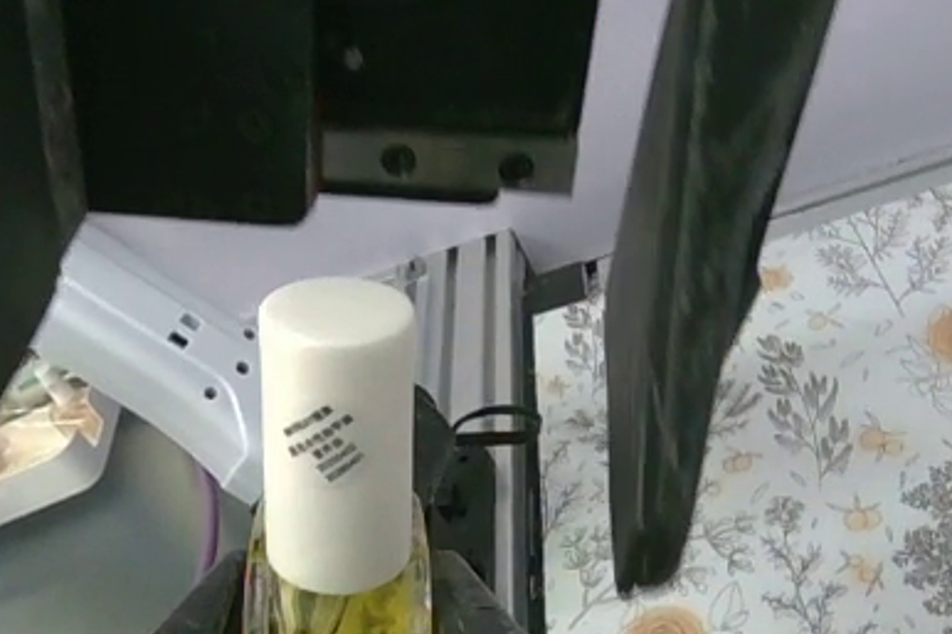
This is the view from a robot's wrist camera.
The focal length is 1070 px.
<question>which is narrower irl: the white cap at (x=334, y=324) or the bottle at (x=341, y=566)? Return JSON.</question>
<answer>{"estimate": "white cap"}</answer>
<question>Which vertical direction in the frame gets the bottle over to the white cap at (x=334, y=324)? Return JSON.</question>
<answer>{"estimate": "up"}</answer>
